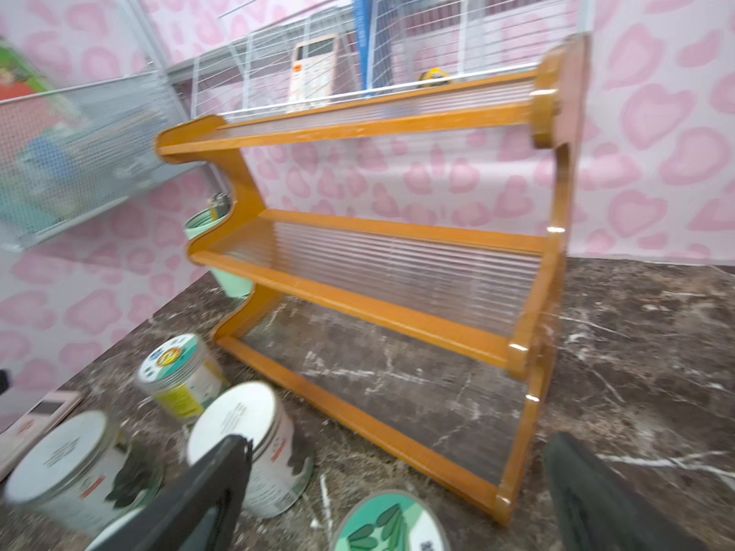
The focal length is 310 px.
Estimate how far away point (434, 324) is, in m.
0.247
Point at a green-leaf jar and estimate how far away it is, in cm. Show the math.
Pixel: (389, 525)
Edges: (342, 520), (438, 520)
Size in pixels = 438 - 342 = 96 px
Actual size ≈ 6.8 cm
Distance = focal length · actual size / size in pixels = 310 · 6.8 / 96 = 22.0 cm
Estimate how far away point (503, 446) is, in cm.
31.6
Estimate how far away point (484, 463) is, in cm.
30.8
